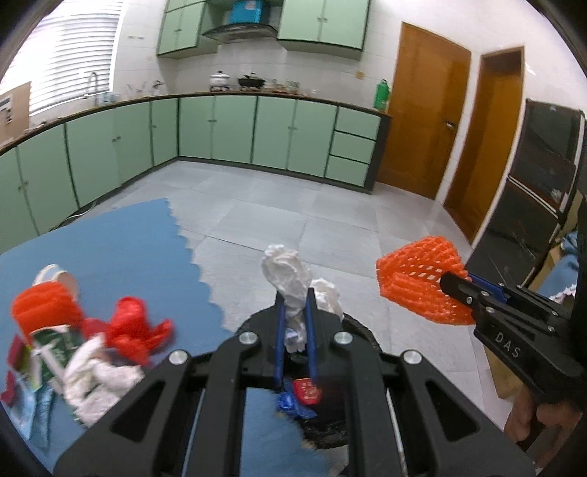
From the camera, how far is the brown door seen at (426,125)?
1.95 metres.
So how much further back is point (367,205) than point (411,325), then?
0.95 metres.
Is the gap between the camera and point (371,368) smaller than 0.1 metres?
Yes.
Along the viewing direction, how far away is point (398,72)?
1.71 metres.
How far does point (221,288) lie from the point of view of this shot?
0.91 metres.
